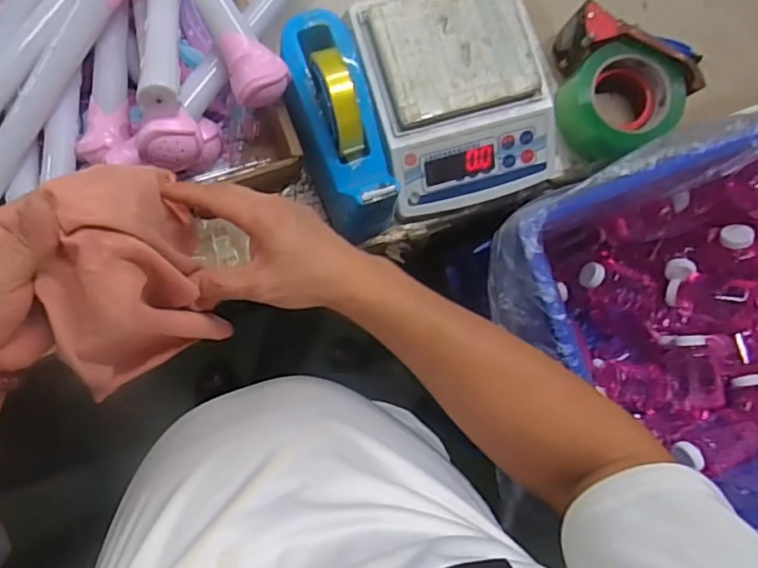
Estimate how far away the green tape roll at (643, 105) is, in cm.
60.4
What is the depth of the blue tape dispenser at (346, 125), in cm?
53.8
